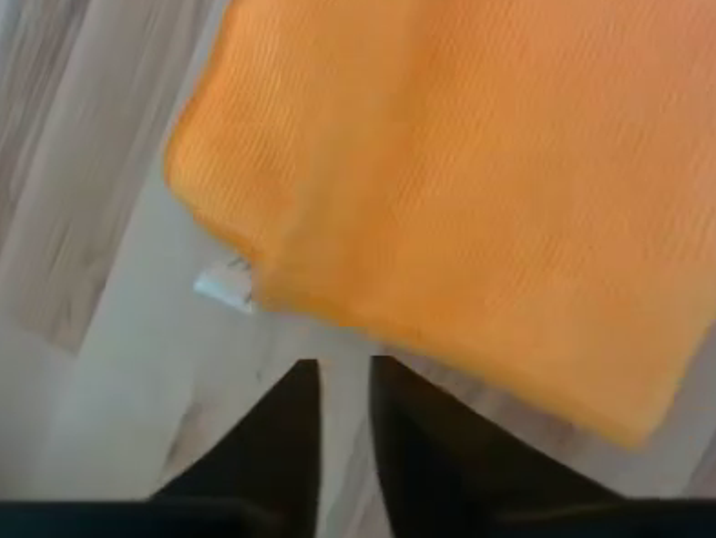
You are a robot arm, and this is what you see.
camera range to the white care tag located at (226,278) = 191 mm
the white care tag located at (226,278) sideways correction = 29 mm to the left
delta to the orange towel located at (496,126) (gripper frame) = 45 mm to the right, 41 mm up, 64 mm forward
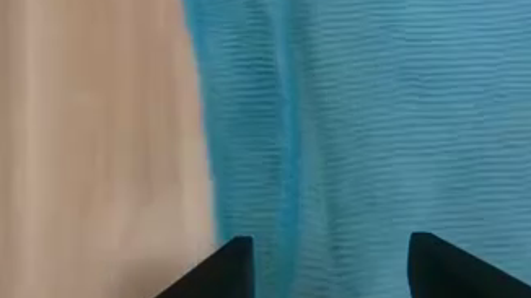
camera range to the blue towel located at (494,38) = 146 mm
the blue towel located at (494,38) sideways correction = 49 mm to the right
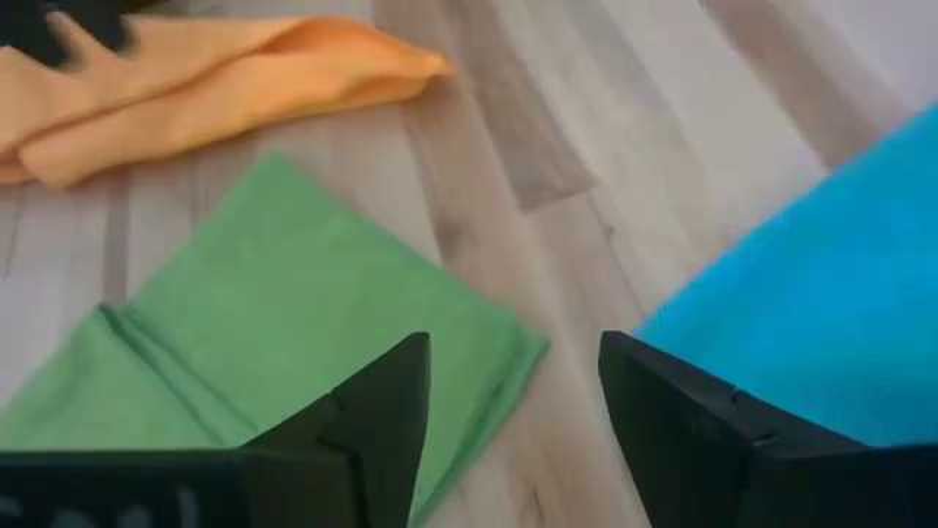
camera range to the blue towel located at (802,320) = 175 mm
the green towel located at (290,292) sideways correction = 101 mm to the left
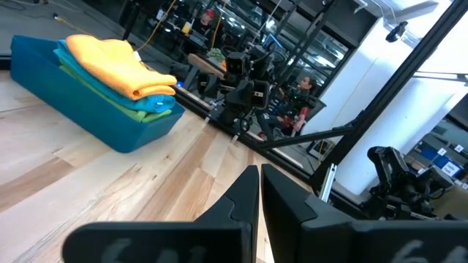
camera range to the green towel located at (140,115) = 401 mm
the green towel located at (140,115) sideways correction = 173 mm to the left
